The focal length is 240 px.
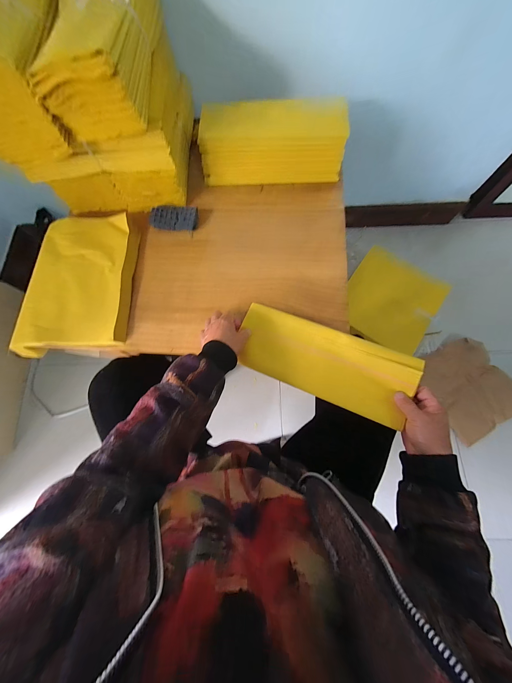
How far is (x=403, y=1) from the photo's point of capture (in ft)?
1.831

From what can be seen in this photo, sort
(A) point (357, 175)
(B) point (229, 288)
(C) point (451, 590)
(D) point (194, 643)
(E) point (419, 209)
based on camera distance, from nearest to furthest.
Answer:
(D) point (194, 643) → (C) point (451, 590) → (B) point (229, 288) → (A) point (357, 175) → (E) point (419, 209)

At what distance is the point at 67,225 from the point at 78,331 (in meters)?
0.251

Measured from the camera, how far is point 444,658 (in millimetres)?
124

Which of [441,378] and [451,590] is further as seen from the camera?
[441,378]

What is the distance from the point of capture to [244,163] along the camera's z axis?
1.855 feet

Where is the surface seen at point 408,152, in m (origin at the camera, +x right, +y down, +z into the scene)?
(0.490, -0.607, 0.767)

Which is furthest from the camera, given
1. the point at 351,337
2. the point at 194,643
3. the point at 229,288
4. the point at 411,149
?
the point at 411,149

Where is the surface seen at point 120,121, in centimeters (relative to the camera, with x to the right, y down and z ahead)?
(-22.9, -37.2, 40.4)

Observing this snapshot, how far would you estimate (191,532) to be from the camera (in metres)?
0.190

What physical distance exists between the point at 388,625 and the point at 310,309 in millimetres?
416

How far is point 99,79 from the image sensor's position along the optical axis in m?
0.345

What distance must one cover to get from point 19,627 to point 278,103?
0.762 meters

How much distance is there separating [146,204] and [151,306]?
0.258m

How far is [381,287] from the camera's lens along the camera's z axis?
781 mm

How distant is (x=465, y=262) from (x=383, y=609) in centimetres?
194.3

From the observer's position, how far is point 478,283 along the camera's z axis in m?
1.624

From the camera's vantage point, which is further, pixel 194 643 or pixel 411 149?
pixel 411 149

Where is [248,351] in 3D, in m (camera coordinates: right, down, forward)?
(-0.013, 0.018, 0.456)

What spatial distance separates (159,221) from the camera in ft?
1.784

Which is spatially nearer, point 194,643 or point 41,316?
point 194,643

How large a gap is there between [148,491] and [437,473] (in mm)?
370

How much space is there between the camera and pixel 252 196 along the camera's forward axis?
1.885 ft
